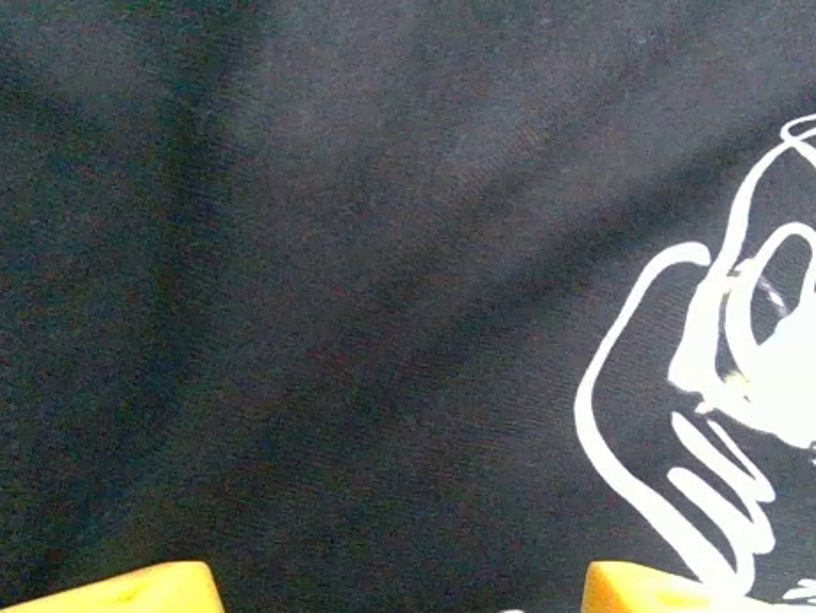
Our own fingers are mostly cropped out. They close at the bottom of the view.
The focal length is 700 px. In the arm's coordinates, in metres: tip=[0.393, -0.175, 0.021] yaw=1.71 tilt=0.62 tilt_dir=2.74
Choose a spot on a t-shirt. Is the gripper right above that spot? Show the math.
T-shirt: pixel (406, 268)
Going straight down, the gripper lands at: (367, 583)
Gap right in the picture ~ 0.004 m
Gap up in the picture ~ 0.046 m
Picture right, in the arm's axes = (cos(yaw), sin(yaw)) = (cos(1.71), sin(1.71)) = (-0.139, 0.990)
Picture up, in the arm's axes = (-sin(yaw), cos(yaw)) = (-0.990, -0.139)
Move = gap right * picture right + gap up * picture up = 0.004 * (-0.139, 0.990) + 0.046 * (-0.990, -0.139) = (-0.046, -0.002) m
Target = tip + move = (0.393, -0.175) + (-0.046, -0.002) = (0.347, -0.177) m
Length of the move = sqrt((-0.046)**2 + (-0.002)**2) = 0.046 m
Lined up (within 0.02 m)? 0.046 >= 0.02, so no
